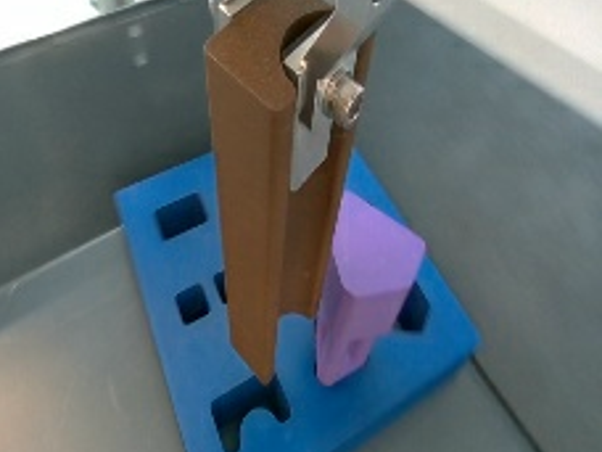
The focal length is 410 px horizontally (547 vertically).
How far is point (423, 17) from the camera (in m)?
0.415
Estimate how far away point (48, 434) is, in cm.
32.0
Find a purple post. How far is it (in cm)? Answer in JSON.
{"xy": [376, 260], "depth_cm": 22.8}
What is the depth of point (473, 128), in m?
0.378
